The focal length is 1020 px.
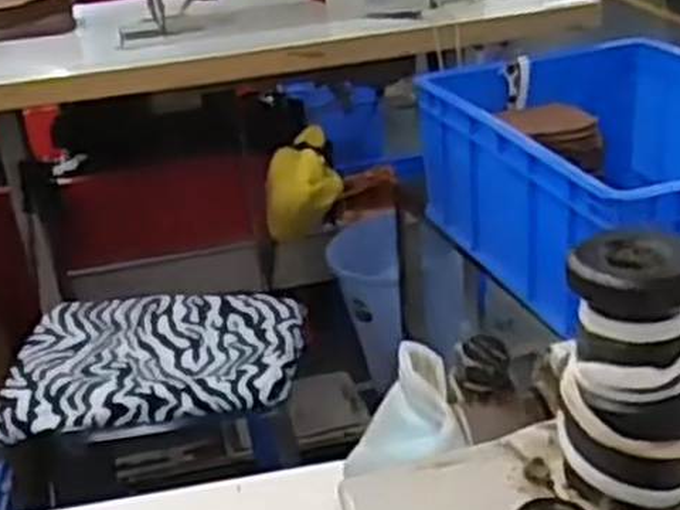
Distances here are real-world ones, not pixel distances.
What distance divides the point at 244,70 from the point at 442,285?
54.8 cm

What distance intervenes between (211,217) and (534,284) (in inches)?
37.99

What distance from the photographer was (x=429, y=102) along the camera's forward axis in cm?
145.6

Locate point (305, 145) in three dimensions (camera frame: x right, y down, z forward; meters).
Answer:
(-0.057, -0.175, 1.657)

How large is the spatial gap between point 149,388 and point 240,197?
89.9 centimetres

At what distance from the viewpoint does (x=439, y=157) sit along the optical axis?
1.499 metres

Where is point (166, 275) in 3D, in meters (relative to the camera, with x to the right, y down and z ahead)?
(-0.357, 0.043, 2.082)

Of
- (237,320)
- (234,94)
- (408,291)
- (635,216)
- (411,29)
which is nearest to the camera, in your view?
(635,216)

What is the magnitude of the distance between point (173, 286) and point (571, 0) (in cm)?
93.7

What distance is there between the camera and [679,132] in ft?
5.285

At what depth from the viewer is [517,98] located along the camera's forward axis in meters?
1.556

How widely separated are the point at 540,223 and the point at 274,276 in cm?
96.1

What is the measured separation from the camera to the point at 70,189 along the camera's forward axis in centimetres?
211.9

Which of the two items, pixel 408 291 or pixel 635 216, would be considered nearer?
pixel 635 216

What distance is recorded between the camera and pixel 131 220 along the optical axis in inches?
82.31

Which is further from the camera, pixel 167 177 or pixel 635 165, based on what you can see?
pixel 167 177

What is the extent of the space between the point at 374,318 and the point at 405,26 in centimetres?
60.8

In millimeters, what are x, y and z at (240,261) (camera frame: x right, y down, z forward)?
(-203, 14, 2058)

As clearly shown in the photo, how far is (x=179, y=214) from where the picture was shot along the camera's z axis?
2.071 m

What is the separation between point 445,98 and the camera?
4.665 ft

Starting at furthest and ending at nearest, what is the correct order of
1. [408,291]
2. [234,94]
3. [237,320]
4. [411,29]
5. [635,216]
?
[234,94]
[408,291]
[411,29]
[237,320]
[635,216]

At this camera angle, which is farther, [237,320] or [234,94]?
[234,94]

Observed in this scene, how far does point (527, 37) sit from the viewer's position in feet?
5.749
